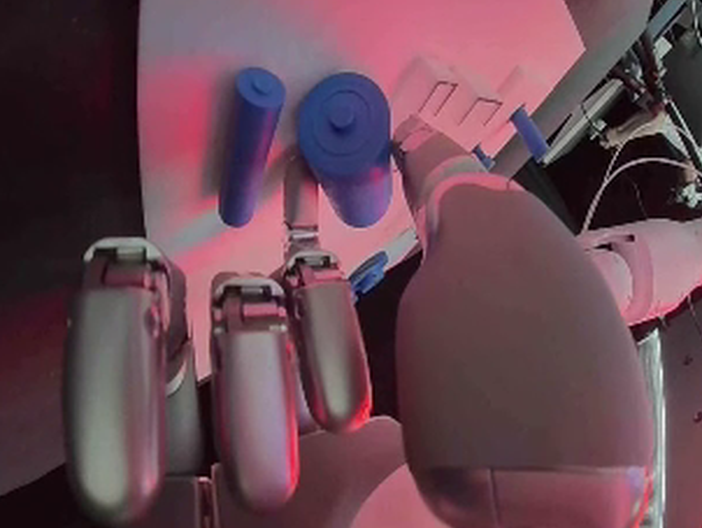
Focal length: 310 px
Prompt: What depth would a depth sensor at the camera report for the slimmer blue peg? (Unit: centimetres) Just the number.
Response: 8.4

Prompt: What size is the slimmer blue peg along its longest edge? (Unit: centimetres) Just the number.
Response: 5.0

Prompt: From the camera, how far is the smooth blue cylinder? (Unit: centimetres) Just the number.
Response: 11.1

